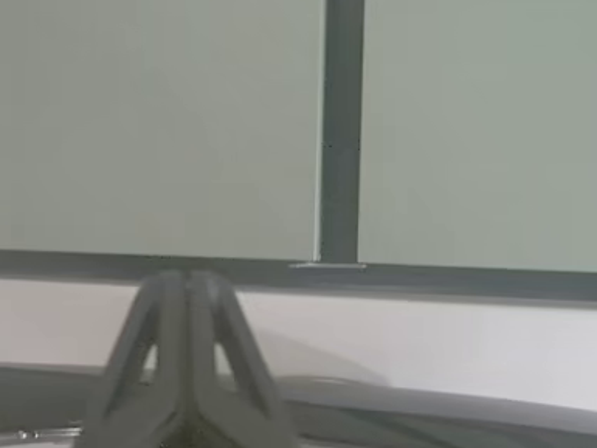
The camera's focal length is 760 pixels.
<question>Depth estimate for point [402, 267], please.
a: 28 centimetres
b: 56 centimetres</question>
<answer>b</answer>
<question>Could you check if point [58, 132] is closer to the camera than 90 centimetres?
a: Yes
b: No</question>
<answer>a</answer>
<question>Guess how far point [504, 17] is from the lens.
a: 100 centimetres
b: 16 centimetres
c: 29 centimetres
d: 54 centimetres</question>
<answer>d</answer>
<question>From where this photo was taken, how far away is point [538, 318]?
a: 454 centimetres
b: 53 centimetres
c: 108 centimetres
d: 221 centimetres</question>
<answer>b</answer>
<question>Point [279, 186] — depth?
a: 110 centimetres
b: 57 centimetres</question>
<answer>b</answer>
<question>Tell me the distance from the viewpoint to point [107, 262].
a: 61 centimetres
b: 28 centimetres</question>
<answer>a</answer>
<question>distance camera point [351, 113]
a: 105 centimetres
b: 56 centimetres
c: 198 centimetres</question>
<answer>b</answer>
